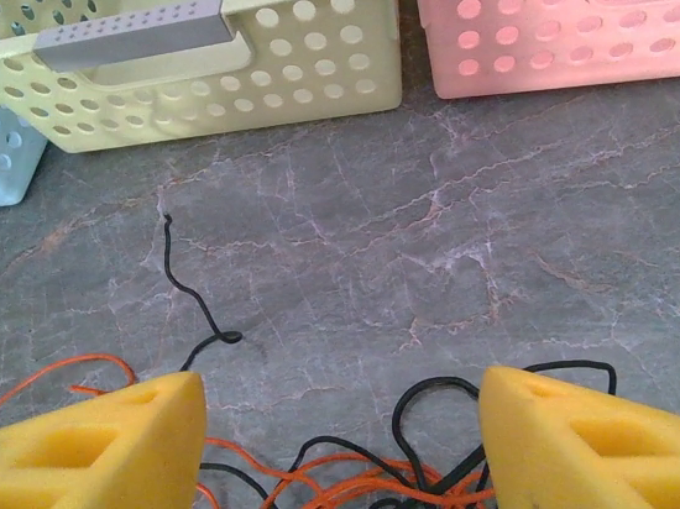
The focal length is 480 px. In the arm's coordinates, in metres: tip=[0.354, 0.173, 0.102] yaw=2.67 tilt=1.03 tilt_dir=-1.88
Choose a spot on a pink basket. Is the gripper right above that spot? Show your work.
Pink basket: pixel (531, 33)
Spot straight below the gripper: (405, 438)
Gap right in the image ≈ 0.066 m
Gap up in the image ≈ 0.136 m
Image right, in the arm's axes = (cos(yaw), sin(yaw)) = (cos(2.67), sin(2.67)) = (-0.891, 0.454)
Image up, in the arm's axes = (-sin(yaw), cos(yaw)) = (-0.454, -0.891)
Move = gap right · image right + gap up · image up = 0.066 · (-0.891, 0.454) + 0.136 · (-0.454, -0.891) = (-0.121, -0.091) m
Target = tip + move = (0.354, 0.173) + (-0.121, -0.091) = (0.233, 0.082) m
Length of the move = √((-0.121)² + (-0.091)²) = 0.151 m
Lined up (within 0.02 m)? 0.151 ≥ 0.02, so no
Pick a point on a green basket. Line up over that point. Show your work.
Green basket: pixel (309, 53)
Spot straight below the gripper: (405, 438)
Gap right in the image ≈ -0.021 m
Gap up in the image ≈ 0.138 m
Image right, in the arm's axes = (cos(yaw), sin(yaw)) = (cos(2.67), sin(2.67)) = (-0.891, 0.454)
Image up, in the arm's axes = (-sin(yaw), cos(yaw)) = (-0.454, -0.891)
Move = gap right · image right + gap up · image up = -0.021 · (-0.891, 0.454) + 0.138 · (-0.454, -0.891) = (-0.044, -0.132) m
Target = tip + move = (0.354, 0.173) + (-0.044, -0.132) = (0.310, 0.041) m
Length of the move = √((-0.044)² + (-0.132)²) = 0.139 m
Lined up before the move (within 0.02 m)? 0.139 ≥ 0.02, so no
